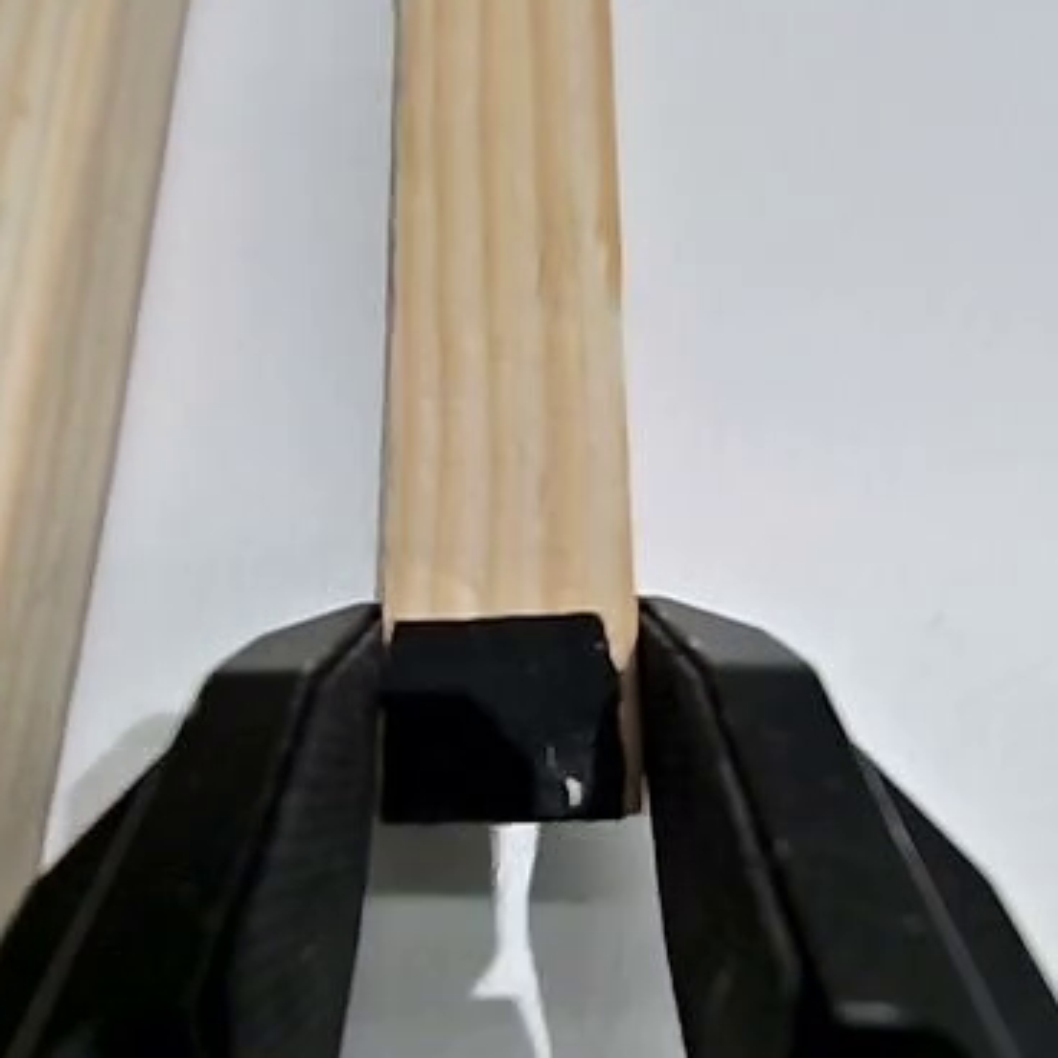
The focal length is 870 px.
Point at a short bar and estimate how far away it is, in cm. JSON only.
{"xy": [504, 260], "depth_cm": 10.7}
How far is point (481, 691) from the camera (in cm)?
9.2
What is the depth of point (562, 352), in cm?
10.3
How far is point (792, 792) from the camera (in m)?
0.063
